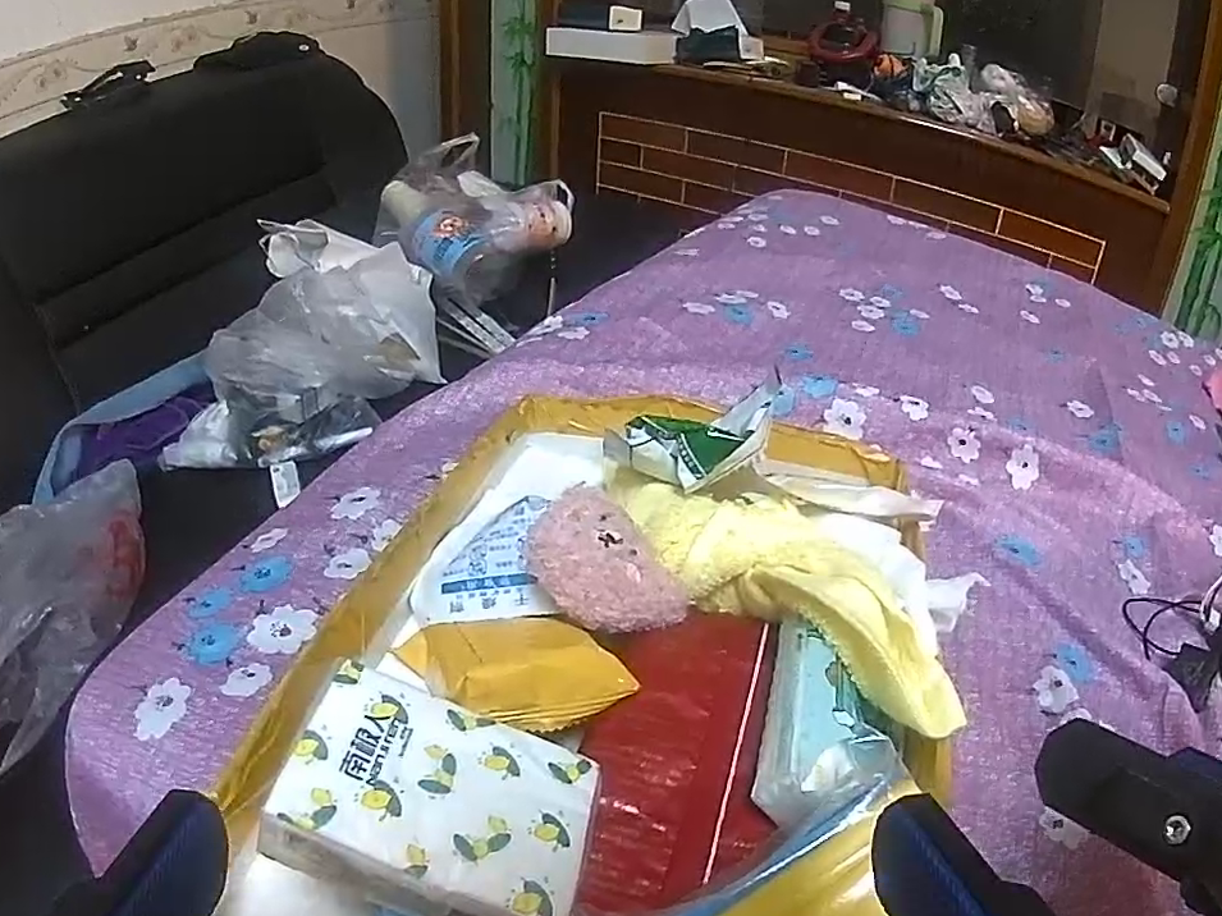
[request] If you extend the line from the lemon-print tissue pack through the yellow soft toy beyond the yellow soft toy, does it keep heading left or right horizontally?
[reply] Right.
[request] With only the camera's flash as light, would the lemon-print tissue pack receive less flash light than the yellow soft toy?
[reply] No.
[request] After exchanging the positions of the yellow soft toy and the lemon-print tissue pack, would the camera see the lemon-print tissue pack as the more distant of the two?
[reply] Yes.
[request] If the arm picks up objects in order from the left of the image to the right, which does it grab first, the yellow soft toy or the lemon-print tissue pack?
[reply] The lemon-print tissue pack.
